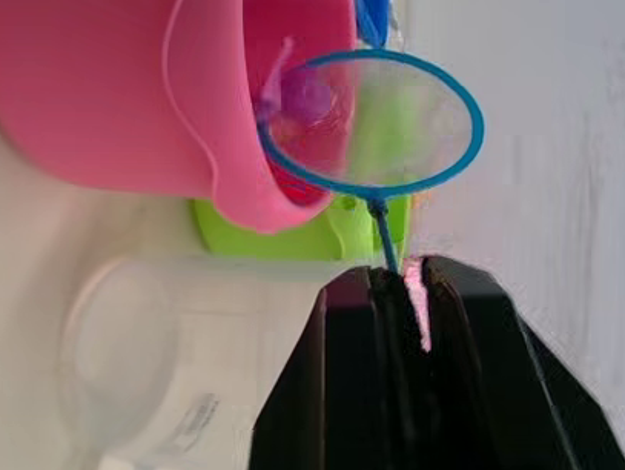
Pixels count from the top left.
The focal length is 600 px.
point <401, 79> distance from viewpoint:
18.5 centimeters
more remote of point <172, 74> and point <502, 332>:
point <172, 74>
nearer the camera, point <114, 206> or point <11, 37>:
point <11, 37>
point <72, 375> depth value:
20.5 centimeters
